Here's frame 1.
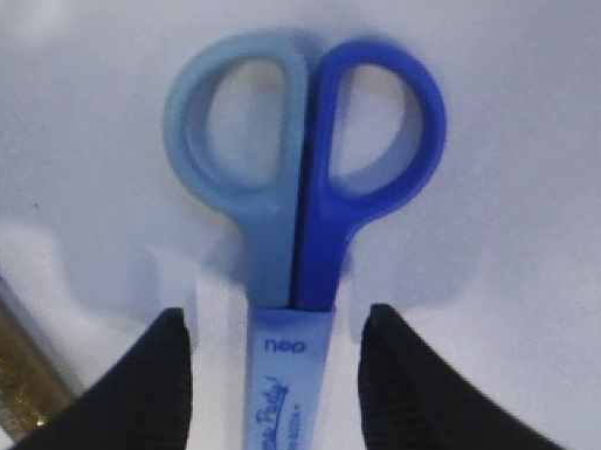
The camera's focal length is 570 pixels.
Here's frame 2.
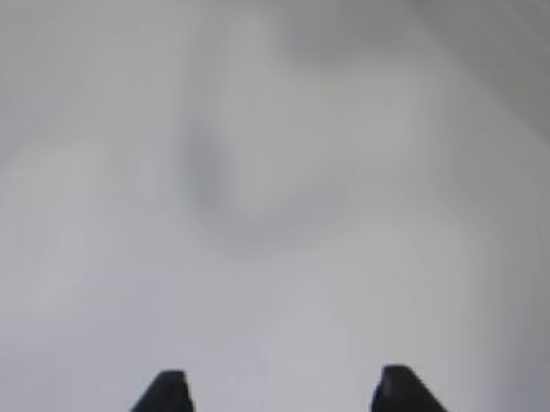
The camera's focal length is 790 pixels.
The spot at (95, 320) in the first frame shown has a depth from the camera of 12.6 cm.
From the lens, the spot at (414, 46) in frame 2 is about 28.6 cm away.
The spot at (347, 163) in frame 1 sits 11.3 cm from the camera.
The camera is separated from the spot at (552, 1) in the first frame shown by 10.3 cm.
